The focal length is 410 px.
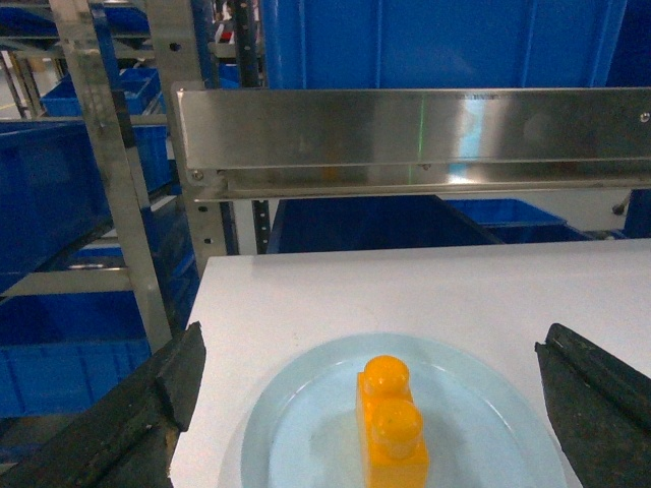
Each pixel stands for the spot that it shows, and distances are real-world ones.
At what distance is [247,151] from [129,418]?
0.33 meters

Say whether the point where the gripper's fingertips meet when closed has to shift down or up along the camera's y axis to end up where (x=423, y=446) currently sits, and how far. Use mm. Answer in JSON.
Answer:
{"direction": "down", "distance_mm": 80}

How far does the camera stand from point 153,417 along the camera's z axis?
77mm

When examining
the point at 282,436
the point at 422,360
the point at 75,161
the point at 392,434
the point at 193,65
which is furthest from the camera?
the point at 75,161

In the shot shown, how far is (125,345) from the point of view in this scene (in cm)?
76.8

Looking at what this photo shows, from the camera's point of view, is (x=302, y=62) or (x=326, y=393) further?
(x=302, y=62)

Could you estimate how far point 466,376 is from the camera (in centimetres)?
29.3

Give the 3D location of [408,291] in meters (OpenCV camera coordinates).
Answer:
(0.072, 0.036, 0.395)

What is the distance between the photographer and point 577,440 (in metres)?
0.09

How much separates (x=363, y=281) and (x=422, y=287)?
0.06m

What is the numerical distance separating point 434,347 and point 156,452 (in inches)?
10.14

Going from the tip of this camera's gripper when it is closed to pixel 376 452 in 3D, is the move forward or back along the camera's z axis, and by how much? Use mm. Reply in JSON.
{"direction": "forward", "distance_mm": 112}

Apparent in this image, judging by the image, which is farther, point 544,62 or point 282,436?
point 544,62

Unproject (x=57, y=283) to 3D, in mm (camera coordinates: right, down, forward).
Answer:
(-362, 39, 541)

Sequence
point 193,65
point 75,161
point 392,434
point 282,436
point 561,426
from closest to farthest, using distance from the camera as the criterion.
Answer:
point 561,426 → point 392,434 → point 282,436 → point 193,65 → point 75,161

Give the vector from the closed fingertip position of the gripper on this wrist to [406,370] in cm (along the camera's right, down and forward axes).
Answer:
(3.3, 4.5, 13.7)

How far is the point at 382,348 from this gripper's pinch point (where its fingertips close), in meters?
0.22

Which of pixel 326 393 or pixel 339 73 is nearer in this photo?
pixel 326 393

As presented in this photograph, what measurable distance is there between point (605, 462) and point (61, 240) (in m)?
0.69

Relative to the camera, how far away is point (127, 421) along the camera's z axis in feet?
0.23

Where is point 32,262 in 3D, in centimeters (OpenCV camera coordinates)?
(-38.9, 1.2, 53.3)

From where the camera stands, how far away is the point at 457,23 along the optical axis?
344mm

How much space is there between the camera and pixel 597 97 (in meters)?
0.37

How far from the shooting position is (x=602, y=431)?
0.08 m

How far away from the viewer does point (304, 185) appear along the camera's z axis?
1.320ft

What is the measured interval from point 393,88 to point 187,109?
0.18m

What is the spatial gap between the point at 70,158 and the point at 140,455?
0.68 meters
